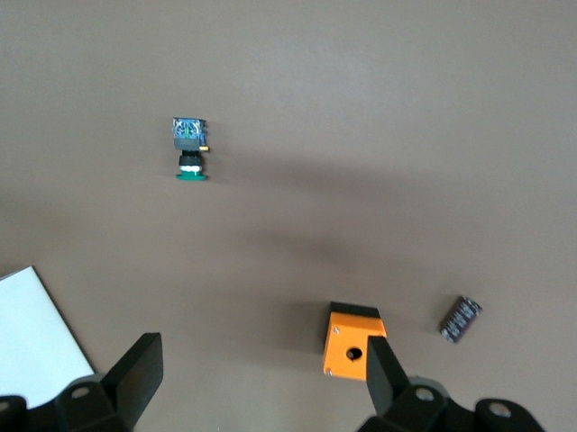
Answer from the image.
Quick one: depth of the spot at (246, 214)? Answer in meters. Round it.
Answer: Around 0.48 meters.
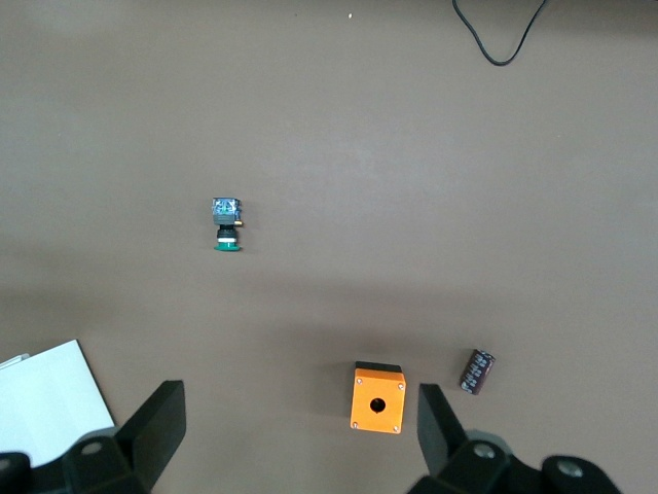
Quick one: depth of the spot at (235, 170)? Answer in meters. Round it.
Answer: Around 0.61 meters.
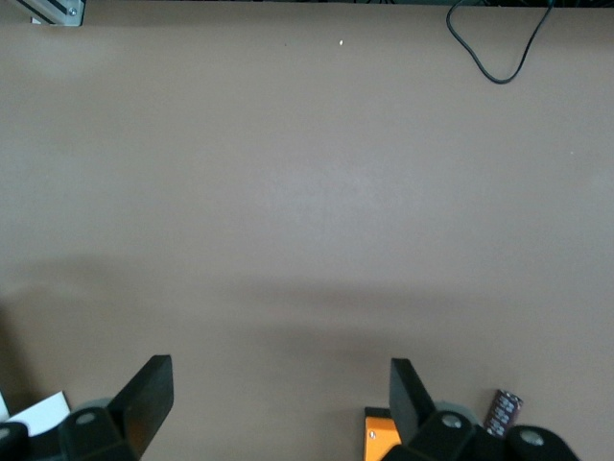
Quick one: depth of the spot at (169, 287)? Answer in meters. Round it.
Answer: Around 0.55 meters.
